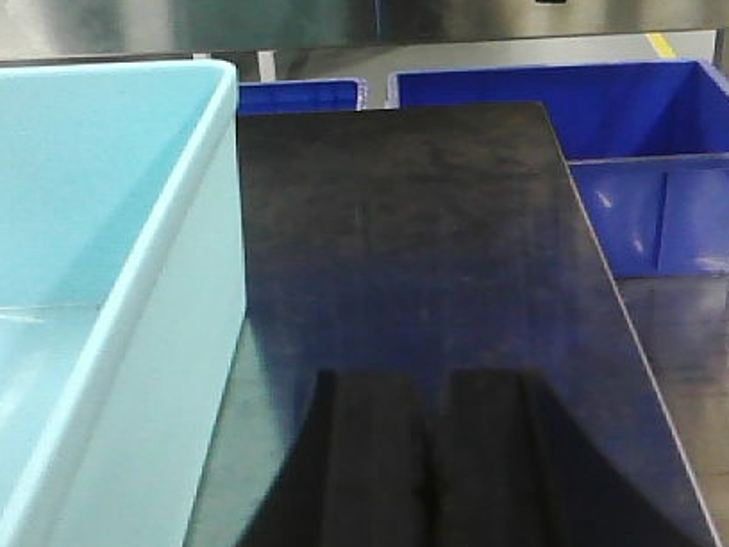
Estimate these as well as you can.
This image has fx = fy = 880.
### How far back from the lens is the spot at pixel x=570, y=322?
roughly 36.1 cm

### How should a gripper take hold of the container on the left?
Pinch it by its top rim, with one finger inside the wall and one outside.

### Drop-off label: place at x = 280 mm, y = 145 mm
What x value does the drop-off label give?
280 mm

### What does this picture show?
A close view of a shiny dark surface with a pale container beside it, other open containers behind it, and dark gripper fingers at the bottom.

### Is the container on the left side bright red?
No, it's light blue.

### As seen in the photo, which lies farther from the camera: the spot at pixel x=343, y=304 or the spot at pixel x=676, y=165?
the spot at pixel x=676, y=165

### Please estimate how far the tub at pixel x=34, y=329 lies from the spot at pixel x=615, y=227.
roughly 86.1 cm

